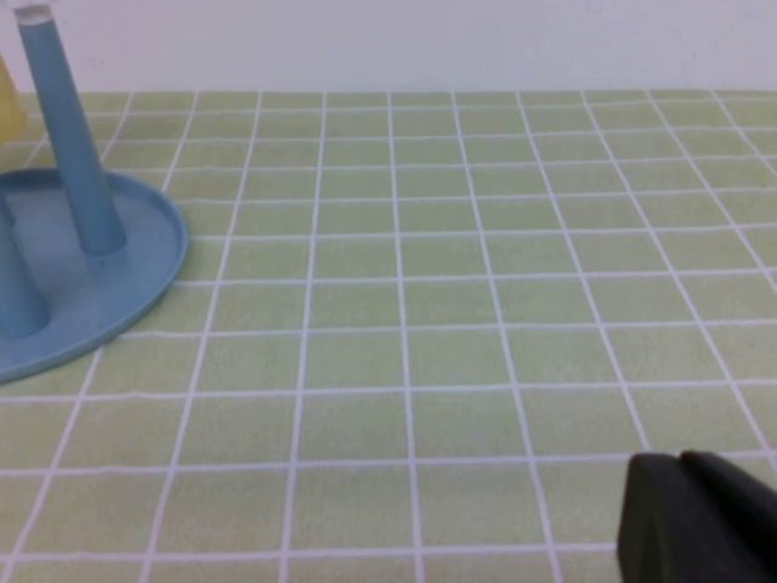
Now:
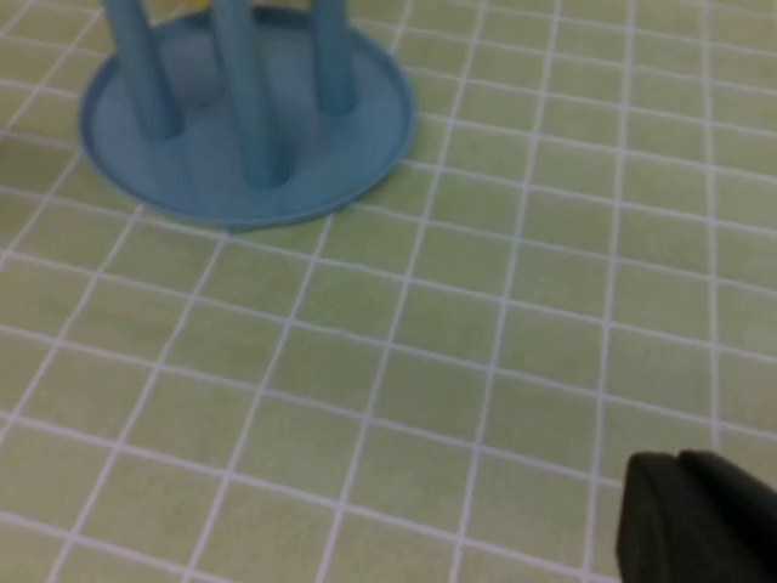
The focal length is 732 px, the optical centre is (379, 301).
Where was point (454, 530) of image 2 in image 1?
out of view
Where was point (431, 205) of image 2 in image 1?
[212, 319]
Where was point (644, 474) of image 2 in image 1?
on the gripper
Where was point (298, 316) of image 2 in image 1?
[61, 464]
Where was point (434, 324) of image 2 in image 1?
[223, 434]
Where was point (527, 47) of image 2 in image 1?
[296, 167]
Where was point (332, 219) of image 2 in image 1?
[100, 353]
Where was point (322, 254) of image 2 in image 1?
[89, 391]
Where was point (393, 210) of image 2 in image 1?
[171, 331]
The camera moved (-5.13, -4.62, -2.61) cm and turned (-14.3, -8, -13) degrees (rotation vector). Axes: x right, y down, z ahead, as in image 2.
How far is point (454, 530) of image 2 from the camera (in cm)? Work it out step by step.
Match in image 1: out of view, so can't triangulate
Depth by eye ≈ 29.9 cm
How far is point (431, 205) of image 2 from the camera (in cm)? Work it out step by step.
Match in image 1: (212, 319)
Lens distortion: small
Without the rotation = (212, 319) rotated by (14.3, 8, 13) degrees = (334, 109)
Disparity in x = 334 - 431 = -97 px
Pixels from centre = 334 - 379 = -45 px
Depth = (focal length · move right - pixels from centre · move ahead) / disparity = (732 · (-5.13) - (-45) · (-2.61)) / (-97) = (-3755.16 - 117.45) / (-97) = -3872.61 / (-97) = 39.9 cm
